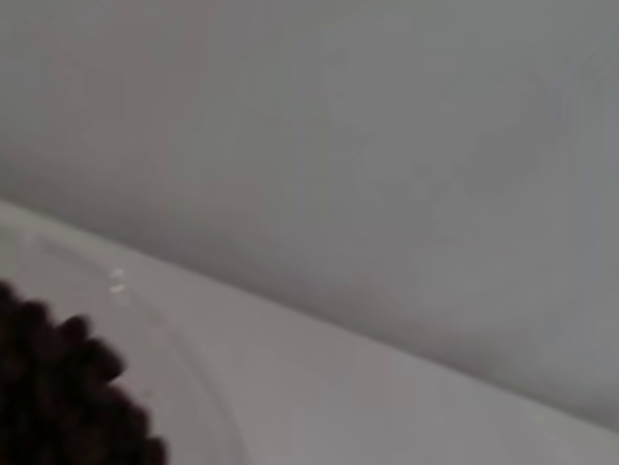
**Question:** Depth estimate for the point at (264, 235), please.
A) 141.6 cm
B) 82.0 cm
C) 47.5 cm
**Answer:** C

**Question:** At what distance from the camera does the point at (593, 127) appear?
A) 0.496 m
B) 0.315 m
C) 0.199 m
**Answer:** A

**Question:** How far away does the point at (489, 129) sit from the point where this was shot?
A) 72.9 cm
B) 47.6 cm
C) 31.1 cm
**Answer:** B

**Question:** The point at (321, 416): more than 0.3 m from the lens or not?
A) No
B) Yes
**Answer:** B

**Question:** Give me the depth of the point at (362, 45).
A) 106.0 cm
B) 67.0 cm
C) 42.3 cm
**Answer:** C

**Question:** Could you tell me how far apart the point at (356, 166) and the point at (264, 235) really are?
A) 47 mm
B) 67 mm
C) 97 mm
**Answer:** A

